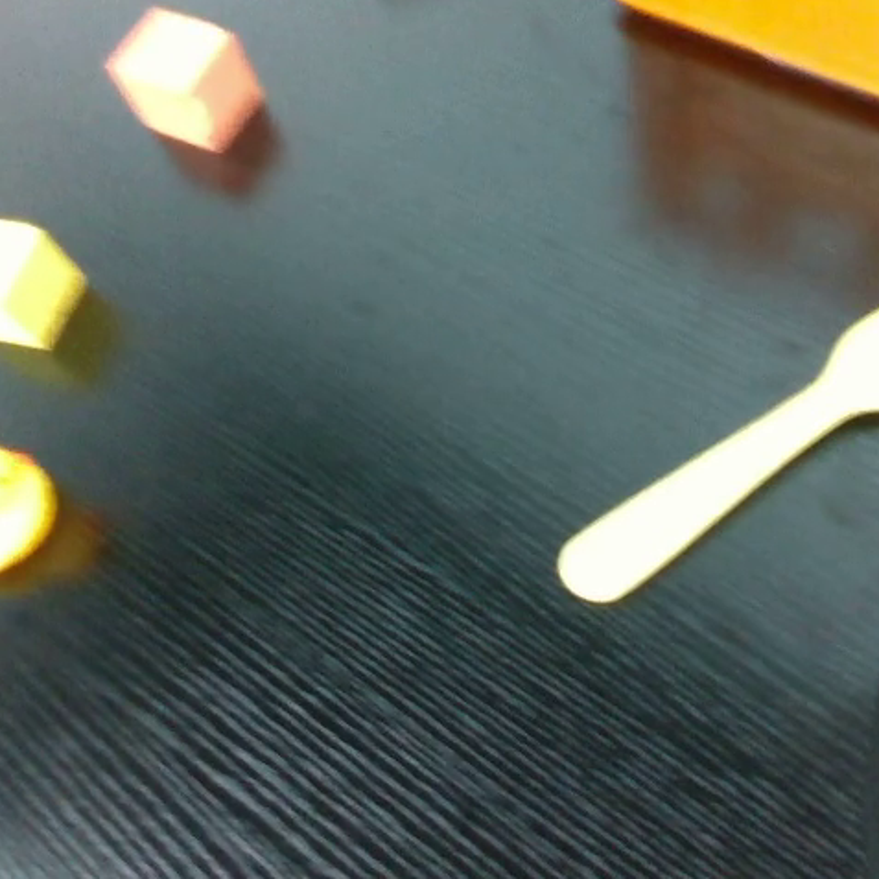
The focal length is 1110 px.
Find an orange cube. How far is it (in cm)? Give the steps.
Position in the image: (183, 72)
Endpoints: (150, 125), (225, 30)
Size in the image = sqrt((225 - 150)^2 + (125 - 30)^2) = 121 px
Actual size: about 5.5 cm
Depth = focal length * actual size / size in the image = 1110 * 5.5 / 121 = 50.5 cm
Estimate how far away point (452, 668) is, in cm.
37.0
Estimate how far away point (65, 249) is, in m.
0.473
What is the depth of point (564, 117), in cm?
46.4
